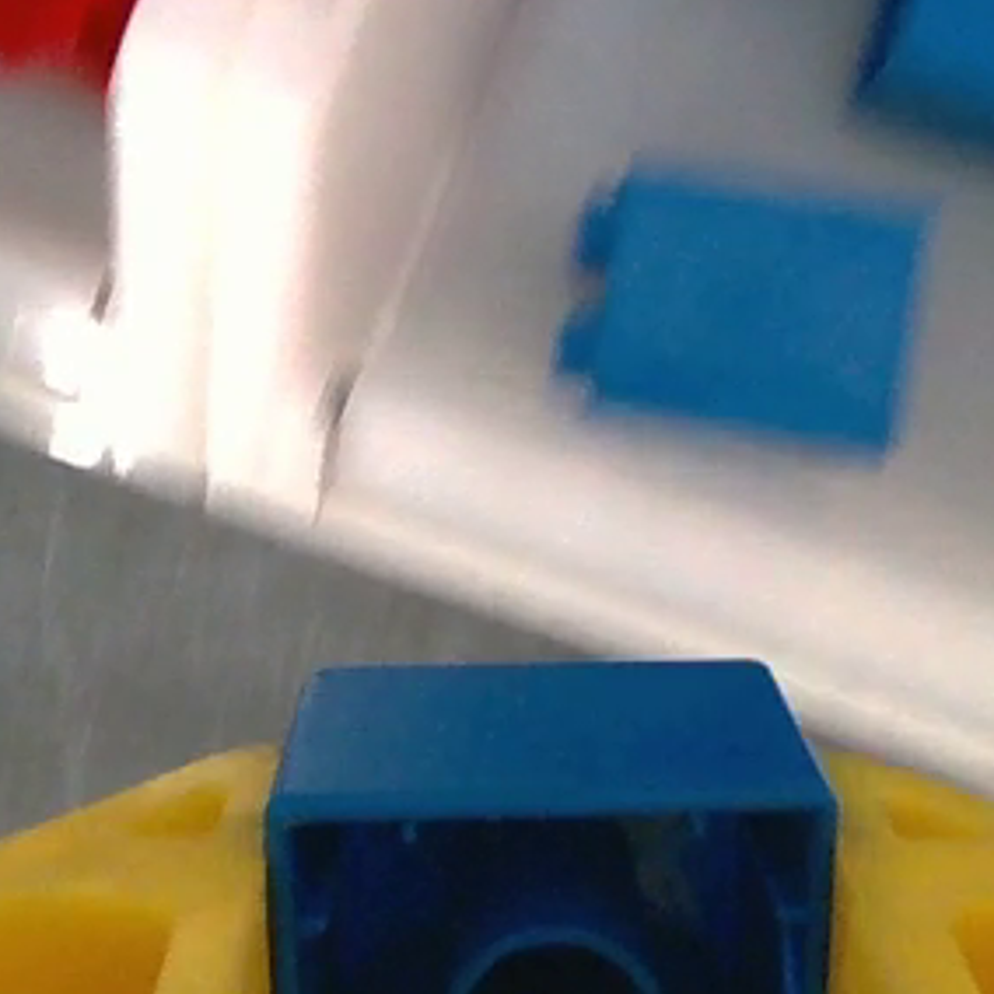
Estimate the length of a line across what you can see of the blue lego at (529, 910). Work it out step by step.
Physical span ≈ 3.2 cm
Opposite edges: (271, 910), (831, 910)
Span in pixels = 831 - 271 = 560 px
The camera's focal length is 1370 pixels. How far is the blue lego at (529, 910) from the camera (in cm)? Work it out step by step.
Depth = focal length × physical span / span in pixels = 1370 × 3.2 / 560 = 7.8 cm
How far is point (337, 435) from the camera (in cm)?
15.9
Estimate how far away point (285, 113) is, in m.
0.13
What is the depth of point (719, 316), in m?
0.17
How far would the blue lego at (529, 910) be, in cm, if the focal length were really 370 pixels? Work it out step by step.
Depth = focal length × physical span / span in pixels = 370 × 3.2 / 560 = 2.1 cm
